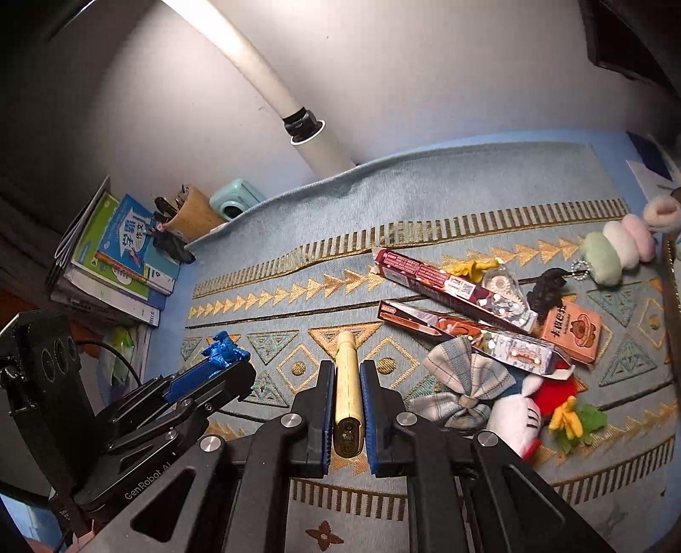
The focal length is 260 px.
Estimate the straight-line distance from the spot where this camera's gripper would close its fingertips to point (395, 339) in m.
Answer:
0.123

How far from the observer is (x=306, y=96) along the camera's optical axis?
10.24 inches

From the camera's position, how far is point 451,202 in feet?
0.867

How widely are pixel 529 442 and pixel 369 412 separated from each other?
0.128 meters

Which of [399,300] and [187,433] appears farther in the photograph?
[399,300]

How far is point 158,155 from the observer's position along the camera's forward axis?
312mm

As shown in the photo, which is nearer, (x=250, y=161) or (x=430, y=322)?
(x=430, y=322)

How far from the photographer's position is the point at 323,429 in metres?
0.074

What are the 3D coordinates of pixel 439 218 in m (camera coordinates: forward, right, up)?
(0.264, 0.107, 0.085)

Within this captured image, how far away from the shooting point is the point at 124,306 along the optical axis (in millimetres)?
397

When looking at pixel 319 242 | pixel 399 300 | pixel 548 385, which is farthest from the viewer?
pixel 319 242

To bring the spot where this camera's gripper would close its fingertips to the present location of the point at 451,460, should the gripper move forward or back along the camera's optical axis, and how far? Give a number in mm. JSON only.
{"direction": "back", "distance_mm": 70}

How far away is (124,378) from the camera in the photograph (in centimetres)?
42.6

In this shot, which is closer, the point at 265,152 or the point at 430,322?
the point at 430,322

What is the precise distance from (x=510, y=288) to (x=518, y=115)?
282mm

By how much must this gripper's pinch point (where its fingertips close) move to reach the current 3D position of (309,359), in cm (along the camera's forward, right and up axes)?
(14.8, -3.6, -3.1)

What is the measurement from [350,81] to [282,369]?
0.356 m

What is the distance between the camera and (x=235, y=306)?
0.366 m

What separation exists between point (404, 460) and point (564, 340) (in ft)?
0.606

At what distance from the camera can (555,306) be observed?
16.5 cm

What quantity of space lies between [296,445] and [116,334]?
0.637m

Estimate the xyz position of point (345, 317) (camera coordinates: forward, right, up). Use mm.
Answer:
(274, 4, -22)

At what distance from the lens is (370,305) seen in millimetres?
268

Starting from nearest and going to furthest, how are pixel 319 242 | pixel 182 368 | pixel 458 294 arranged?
pixel 458 294, pixel 319 242, pixel 182 368

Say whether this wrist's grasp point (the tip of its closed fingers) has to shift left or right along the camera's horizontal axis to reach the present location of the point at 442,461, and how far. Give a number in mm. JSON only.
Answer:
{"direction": "right", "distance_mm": 25}

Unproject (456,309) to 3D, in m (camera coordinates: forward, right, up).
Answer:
(0.218, 0.101, -0.012)

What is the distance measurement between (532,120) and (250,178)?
1.495 ft
